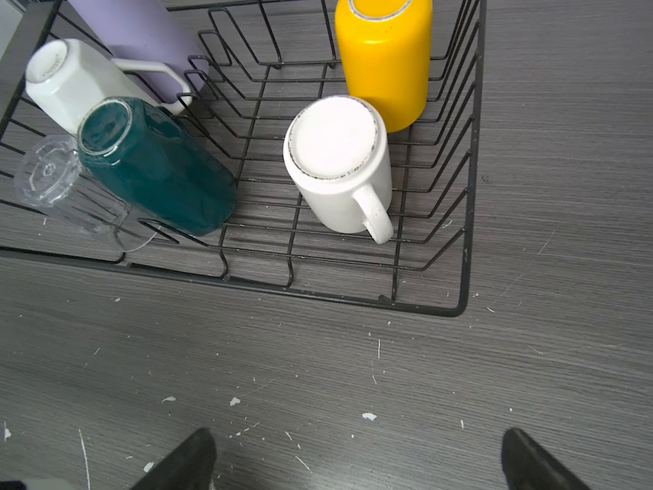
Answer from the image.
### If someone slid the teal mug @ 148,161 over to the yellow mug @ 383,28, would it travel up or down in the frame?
up

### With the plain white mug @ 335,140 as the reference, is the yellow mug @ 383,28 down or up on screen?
up

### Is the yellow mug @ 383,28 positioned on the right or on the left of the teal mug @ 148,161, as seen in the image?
right

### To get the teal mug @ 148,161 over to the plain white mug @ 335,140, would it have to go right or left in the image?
right

